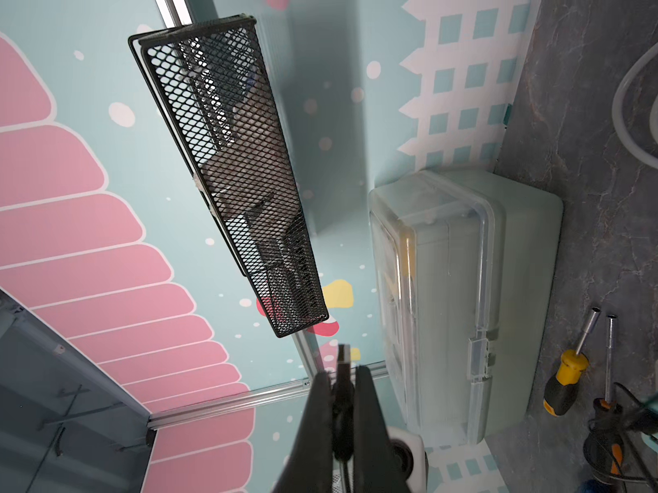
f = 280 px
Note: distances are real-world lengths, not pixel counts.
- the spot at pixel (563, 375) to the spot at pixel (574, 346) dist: 40 mm
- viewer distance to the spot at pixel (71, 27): 328 mm
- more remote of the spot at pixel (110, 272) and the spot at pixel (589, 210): the spot at pixel (110, 272)
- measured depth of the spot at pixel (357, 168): 482 mm
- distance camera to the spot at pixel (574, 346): 363 mm
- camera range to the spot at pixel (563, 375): 359 mm
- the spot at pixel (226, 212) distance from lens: 285 mm
